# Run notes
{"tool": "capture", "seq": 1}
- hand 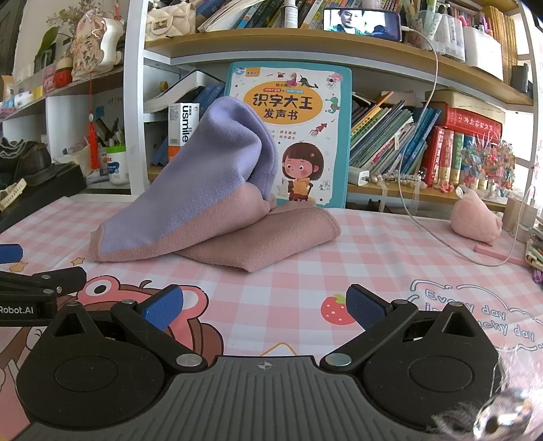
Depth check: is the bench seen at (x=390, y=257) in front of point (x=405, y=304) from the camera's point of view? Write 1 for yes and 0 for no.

0

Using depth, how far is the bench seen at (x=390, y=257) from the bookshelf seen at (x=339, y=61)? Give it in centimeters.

43.3

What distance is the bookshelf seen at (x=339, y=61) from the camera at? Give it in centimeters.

45.2

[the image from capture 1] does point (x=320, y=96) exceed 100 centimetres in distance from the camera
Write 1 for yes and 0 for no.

0

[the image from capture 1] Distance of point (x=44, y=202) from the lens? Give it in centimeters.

42.6

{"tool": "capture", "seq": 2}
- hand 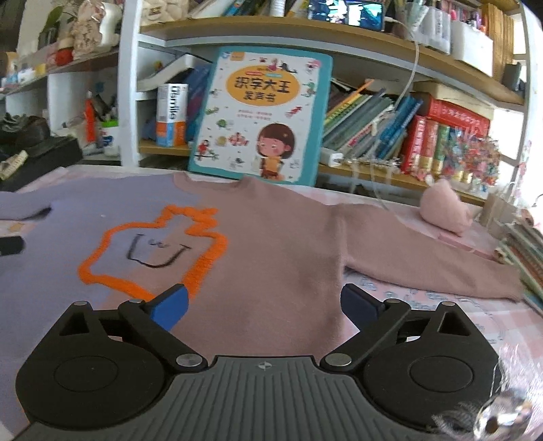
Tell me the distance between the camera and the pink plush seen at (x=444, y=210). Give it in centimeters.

35.4

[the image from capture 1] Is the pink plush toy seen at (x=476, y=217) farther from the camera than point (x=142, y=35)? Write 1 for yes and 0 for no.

0

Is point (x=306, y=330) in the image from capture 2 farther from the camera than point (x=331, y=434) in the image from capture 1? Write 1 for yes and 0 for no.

1

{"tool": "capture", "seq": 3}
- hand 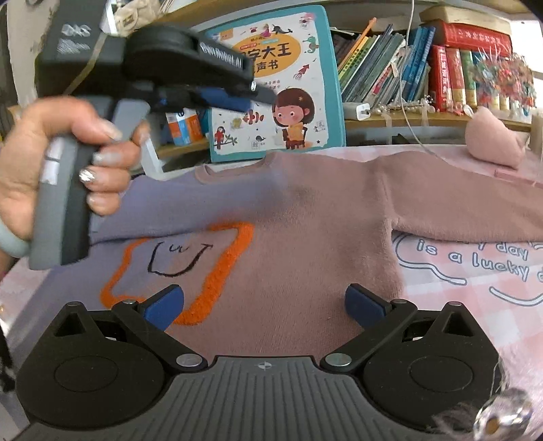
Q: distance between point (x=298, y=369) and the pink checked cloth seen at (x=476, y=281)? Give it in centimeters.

16.5

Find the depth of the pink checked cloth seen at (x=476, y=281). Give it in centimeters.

13.1

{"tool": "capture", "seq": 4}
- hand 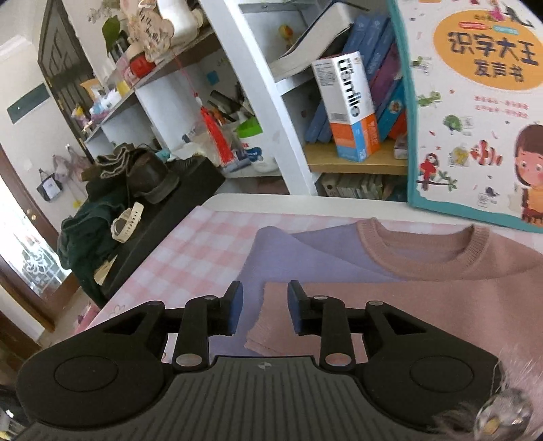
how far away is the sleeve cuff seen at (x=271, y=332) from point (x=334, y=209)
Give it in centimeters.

19.8

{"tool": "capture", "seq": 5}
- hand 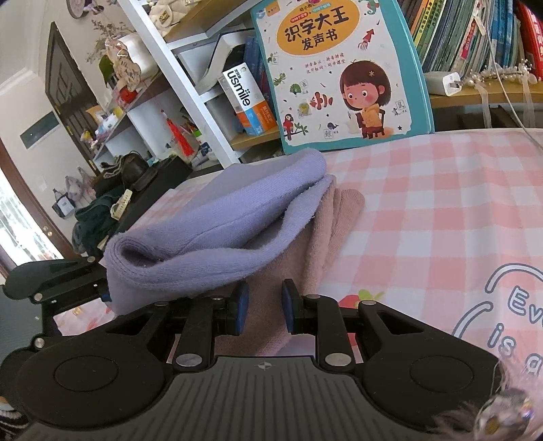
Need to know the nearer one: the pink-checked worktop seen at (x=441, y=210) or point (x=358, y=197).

pink-checked worktop seen at (x=441, y=210)

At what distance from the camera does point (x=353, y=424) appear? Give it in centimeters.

3.6

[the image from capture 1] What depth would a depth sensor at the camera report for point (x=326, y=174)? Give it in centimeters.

42.3

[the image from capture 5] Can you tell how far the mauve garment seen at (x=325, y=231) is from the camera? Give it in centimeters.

18.2

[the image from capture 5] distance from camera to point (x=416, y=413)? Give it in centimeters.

3.4

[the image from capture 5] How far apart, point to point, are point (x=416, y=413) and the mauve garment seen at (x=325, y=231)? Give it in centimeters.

15.3

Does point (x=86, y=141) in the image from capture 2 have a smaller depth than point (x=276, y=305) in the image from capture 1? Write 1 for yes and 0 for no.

0

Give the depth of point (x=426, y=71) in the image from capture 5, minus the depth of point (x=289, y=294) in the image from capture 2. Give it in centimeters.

5.2

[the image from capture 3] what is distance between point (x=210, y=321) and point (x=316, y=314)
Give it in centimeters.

7.0

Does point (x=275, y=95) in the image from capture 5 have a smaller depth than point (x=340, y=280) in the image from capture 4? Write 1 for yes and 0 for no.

0

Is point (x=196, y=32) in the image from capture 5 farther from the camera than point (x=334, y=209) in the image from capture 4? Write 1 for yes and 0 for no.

1

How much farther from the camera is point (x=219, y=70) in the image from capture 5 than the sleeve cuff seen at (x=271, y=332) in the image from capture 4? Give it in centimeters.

23.2

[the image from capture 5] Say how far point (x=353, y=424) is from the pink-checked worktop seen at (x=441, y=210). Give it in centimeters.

18.8

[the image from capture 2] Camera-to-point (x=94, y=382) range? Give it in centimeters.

4.0

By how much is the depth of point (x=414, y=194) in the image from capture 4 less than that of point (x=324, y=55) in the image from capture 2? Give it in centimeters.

15.1

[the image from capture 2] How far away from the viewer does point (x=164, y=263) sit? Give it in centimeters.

23.5

